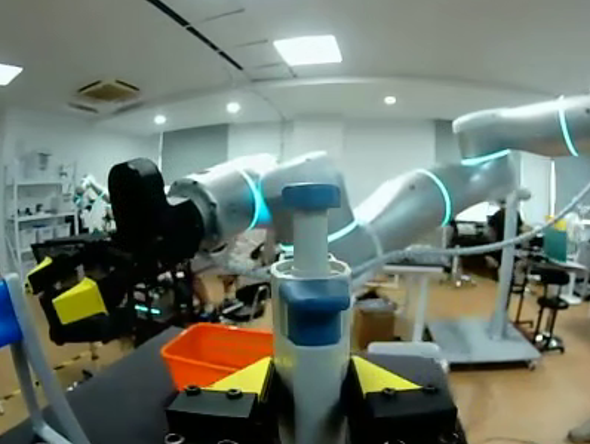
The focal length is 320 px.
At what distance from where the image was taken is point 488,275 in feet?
13.64

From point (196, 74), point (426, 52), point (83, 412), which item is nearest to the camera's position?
point (83, 412)

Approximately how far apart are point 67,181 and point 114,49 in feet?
8.50

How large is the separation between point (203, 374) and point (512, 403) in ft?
5.86

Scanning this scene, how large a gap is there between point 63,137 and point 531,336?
6350mm

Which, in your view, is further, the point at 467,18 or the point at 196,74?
the point at 196,74

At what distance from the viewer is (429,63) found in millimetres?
2938

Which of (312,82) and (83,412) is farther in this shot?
(312,82)

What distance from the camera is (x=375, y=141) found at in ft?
16.80

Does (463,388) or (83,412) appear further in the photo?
(463,388)

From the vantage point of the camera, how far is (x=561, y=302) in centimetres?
181.0

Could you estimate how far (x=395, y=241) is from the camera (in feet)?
1.28

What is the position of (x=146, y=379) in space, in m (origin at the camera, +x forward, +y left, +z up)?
(0.516, 0.299, -0.304)

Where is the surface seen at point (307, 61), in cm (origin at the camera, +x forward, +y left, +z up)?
(310.2, -12.0, 174.0)

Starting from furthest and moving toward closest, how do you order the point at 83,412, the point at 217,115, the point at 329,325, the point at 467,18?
the point at 217,115
the point at 467,18
the point at 83,412
the point at 329,325

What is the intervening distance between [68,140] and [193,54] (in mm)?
2785

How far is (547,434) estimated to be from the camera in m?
0.92

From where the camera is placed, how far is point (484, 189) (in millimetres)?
465

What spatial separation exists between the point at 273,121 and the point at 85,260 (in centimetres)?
559.5

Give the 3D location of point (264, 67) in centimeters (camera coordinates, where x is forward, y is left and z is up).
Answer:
(338.1, 36.9, 181.7)

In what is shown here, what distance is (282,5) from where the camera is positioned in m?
2.09

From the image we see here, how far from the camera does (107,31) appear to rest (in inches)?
81.21

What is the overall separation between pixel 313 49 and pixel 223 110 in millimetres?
2416
